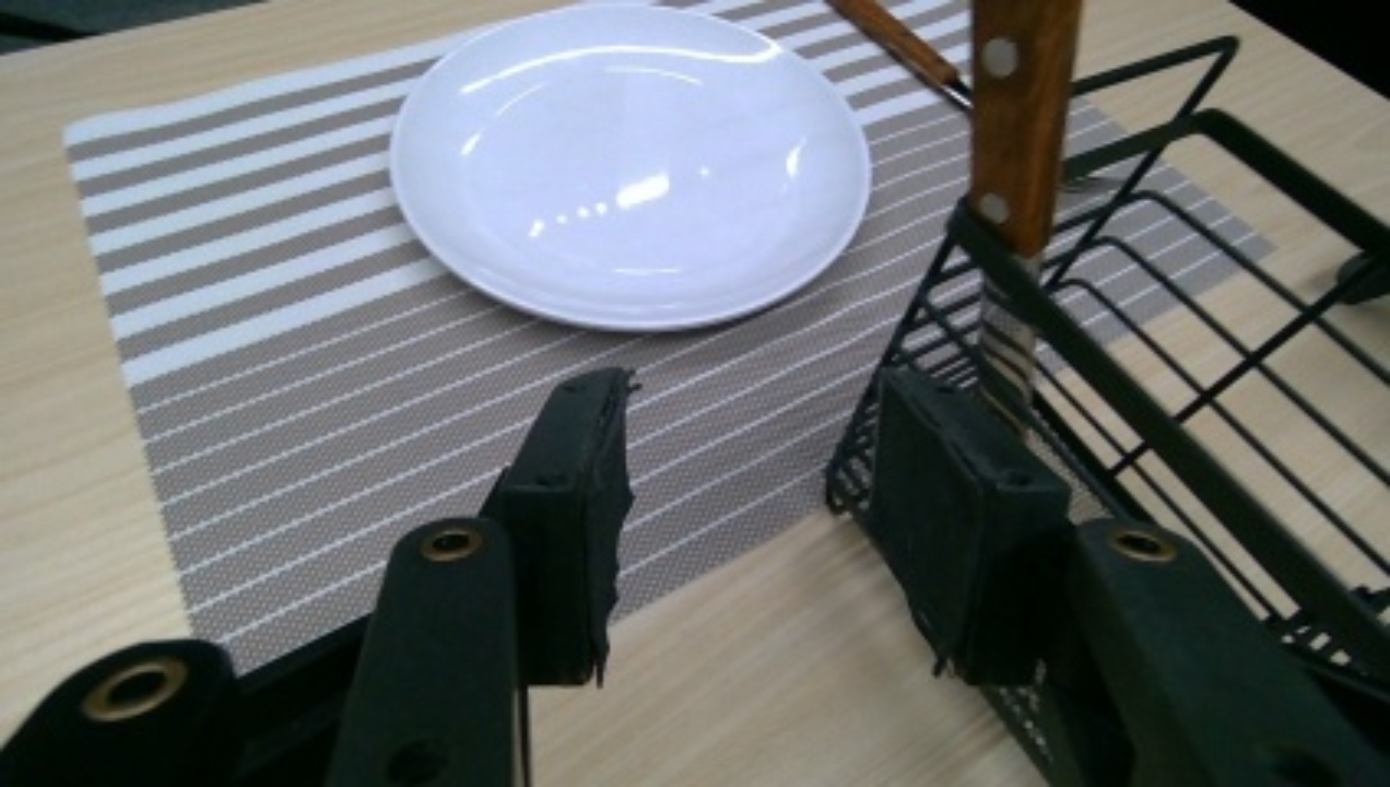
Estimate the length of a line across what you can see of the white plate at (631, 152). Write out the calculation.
Actual size ≈ 19.6 cm
Edges: (391, 168), (867, 168)
Size in the image = 867 − 391 = 476 px
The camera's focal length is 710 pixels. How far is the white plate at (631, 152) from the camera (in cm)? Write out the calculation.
Distance = focal length × actual size ÷ size in the image = 710 × 19.6 ÷ 476 = 29.2 cm
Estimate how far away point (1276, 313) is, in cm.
30.4
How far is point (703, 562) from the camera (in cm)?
22.7
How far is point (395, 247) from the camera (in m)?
0.283
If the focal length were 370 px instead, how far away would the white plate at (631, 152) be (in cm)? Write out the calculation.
Distance = focal length × actual size ÷ size in the image = 370 × 19.6 ÷ 476 = 15.2 cm
